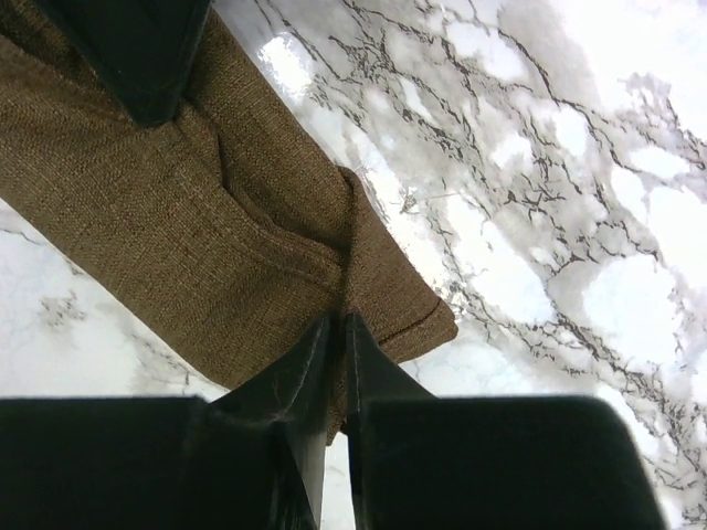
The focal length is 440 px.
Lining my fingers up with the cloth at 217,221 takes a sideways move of 3.7 cm left.
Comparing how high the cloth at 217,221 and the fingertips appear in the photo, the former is higher.
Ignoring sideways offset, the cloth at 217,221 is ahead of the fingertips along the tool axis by 1.6 cm.
